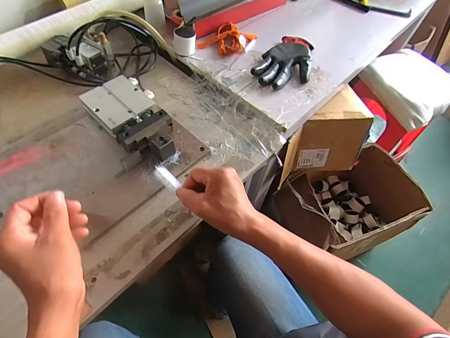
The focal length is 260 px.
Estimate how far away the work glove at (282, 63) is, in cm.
61.3
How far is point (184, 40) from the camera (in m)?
0.587
